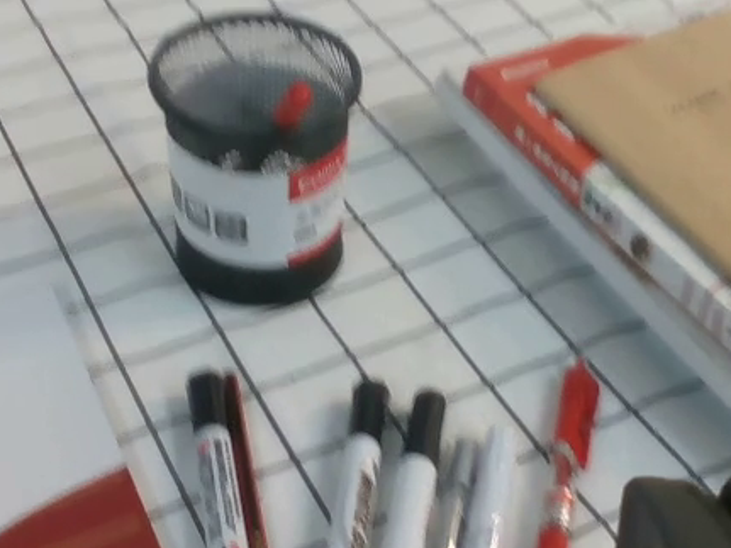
Guess how far the surface at 318,134 is from the lens.
Options: 8.8 inches | 16.5 inches
Answer: 16.5 inches
Say how far the surface at 248,150 is from the surface at 89,331.
Options: 3.2 inches | 2.2 inches | 6.7 inches | 4.7 inches
Answer: 4.7 inches
Give the depth of the surface at 100,255 relative to the camera.
Options: 19.5 inches | 36.2 inches
Answer: 19.5 inches
How far away from the viewer does the surface at 404,219 sit?
Options: 56.9 inches | 20.9 inches | 34.4 inches | 93.9 inches
Answer: 20.9 inches
What distance is there between the surface at 131,338 and the surface at 292,475?
Options: 2.3 inches | 4.1 inches
Answer: 4.1 inches
what depth is the surface at 89,331 at
Options: 9.6 inches | 18.1 inches
Answer: 18.1 inches
